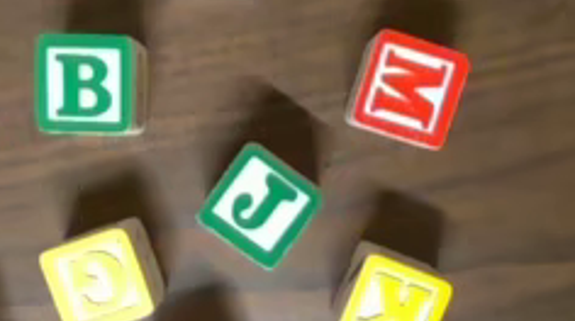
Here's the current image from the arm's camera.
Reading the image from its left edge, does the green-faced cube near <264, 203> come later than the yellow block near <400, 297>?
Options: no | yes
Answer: no
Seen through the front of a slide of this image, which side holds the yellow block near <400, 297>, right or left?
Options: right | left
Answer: right
